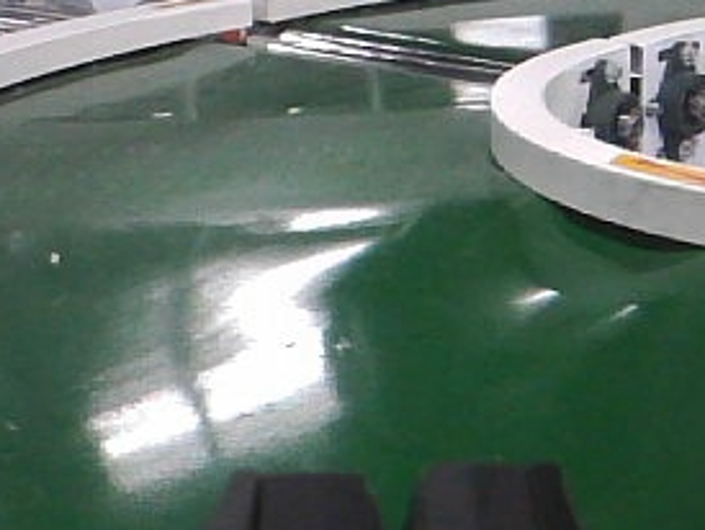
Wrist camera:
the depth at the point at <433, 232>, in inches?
28.4 inches
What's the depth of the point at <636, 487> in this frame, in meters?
0.458 meters
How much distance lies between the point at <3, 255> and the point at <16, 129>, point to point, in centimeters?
29.6 centimeters
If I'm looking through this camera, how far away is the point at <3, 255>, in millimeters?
728 millimeters
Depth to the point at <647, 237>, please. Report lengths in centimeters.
69.3 centimeters
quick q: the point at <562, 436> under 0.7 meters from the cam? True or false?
True
